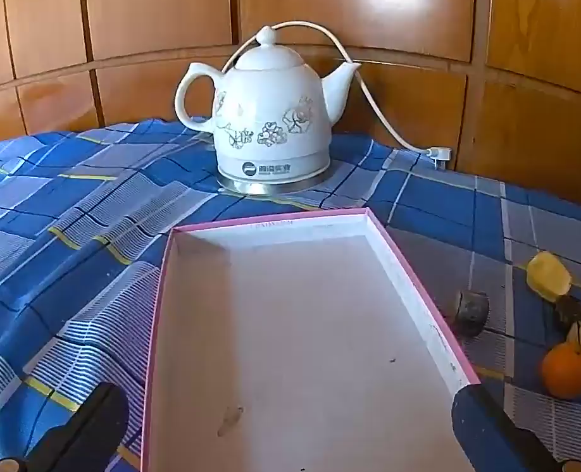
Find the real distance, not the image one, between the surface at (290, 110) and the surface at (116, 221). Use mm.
229 millimetres
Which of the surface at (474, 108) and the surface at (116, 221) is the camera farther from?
the surface at (474, 108)
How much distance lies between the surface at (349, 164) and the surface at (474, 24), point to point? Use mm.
284 millimetres
